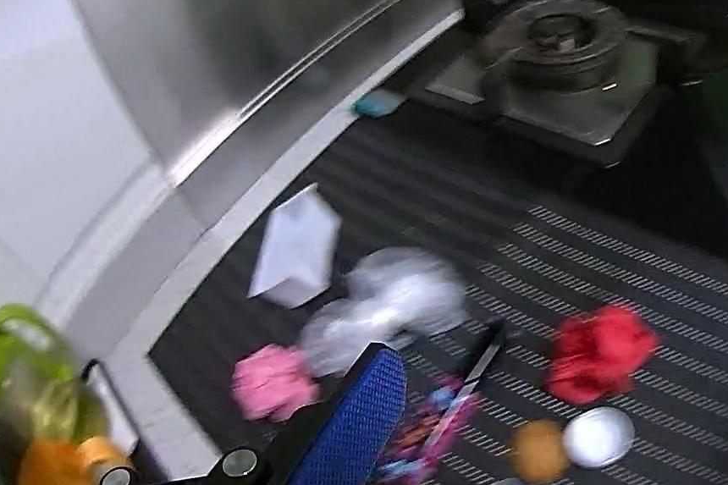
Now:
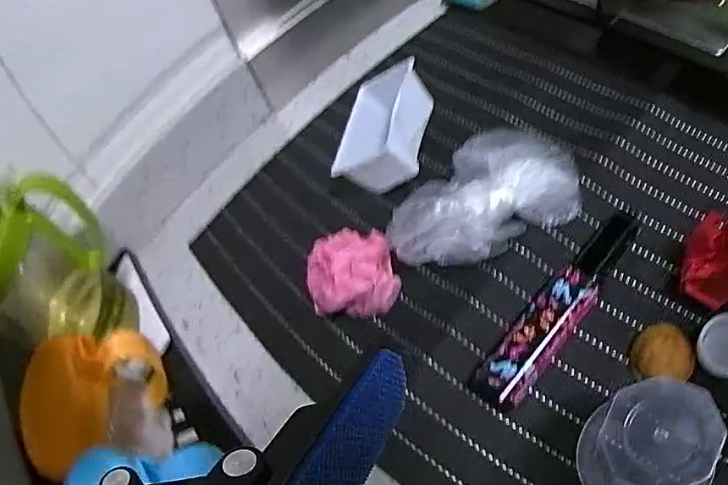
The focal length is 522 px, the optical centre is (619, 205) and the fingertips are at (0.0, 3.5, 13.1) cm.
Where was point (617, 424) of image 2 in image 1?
out of view
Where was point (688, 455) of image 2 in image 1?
out of view
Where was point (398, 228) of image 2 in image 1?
[305, 345]
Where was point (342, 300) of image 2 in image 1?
[265, 409]
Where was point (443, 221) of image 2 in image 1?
[339, 340]
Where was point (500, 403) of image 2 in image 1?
out of view
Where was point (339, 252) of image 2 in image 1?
[260, 369]
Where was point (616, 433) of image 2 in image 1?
out of view
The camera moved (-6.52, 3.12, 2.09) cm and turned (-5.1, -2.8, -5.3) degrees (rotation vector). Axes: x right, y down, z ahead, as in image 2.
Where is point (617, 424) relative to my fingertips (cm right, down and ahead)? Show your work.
Same point in image 1: out of view, so can't triangulate
Depth by eye: about 17.7 cm
Right of the camera: about -0.1 cm
Down from the camera: about 7.9 cm
Offset = (right, down, depth) - fingertips = (-0.1, 7.9, 17.7) - (0.0, 3.5, 13.1) = (-0.1, 4.4, 4.6) cm
Between the fingers? no
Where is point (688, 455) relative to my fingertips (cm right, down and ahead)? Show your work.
Same point in image 1: out of view, so can't triangulate
Depth by eye: about 17.2 cm
Right of the camera: about 2.5 cm
Down from the camera: about 9.0 cm
Offset = (right, down, depth) - fingertips = (2.5, 9.0, 17.2) - (0.0, 3.5, 13.1) = (2.5, 5.5, 4.1) cm
Between the fingers? no
